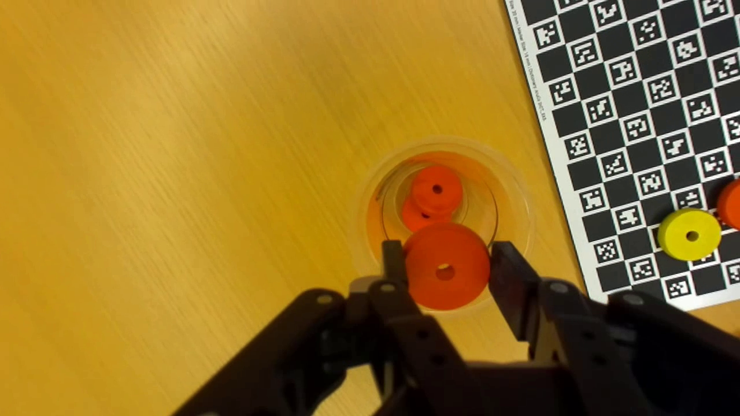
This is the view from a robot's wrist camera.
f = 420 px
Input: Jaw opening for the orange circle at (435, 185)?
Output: Just about 1.4 in.
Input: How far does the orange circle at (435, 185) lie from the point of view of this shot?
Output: About 11.8 in.
